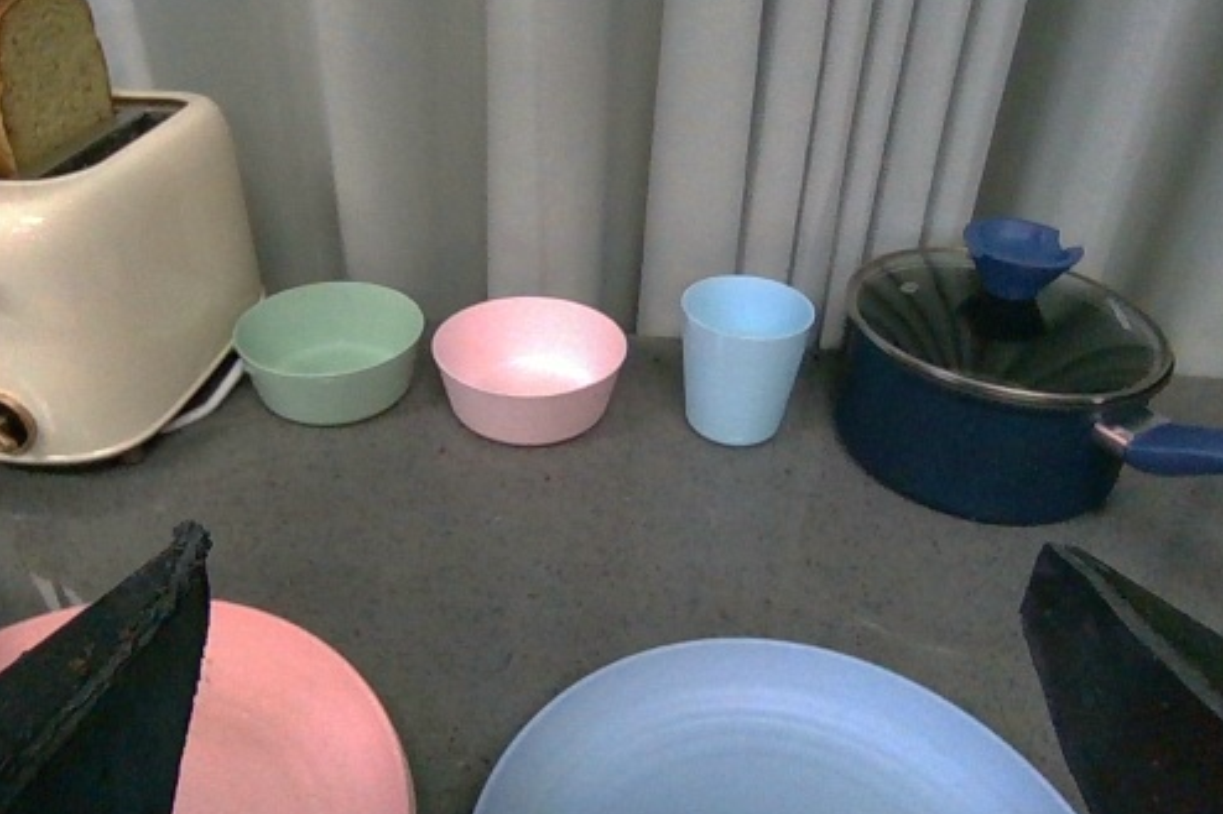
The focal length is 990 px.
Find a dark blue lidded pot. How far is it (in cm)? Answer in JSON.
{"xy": [1003, 377], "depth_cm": 48.4}
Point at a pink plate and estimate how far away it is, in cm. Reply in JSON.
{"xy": [268, 773], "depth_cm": 37.6}
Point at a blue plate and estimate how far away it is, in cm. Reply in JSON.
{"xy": [800, 797], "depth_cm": 37.9}
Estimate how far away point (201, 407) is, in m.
0.60
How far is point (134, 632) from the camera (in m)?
0.08
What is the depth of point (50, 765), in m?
0.07
